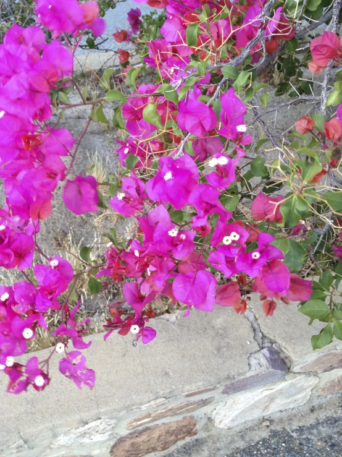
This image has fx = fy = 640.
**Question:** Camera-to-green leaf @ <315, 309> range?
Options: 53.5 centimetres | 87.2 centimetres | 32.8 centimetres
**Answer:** 87.2 centimetres

